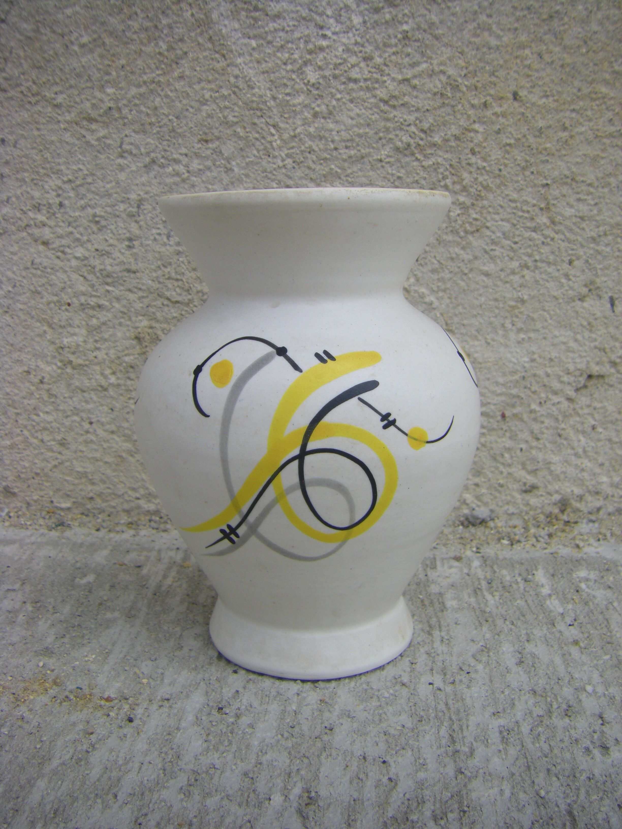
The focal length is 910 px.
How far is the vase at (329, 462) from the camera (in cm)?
38.9
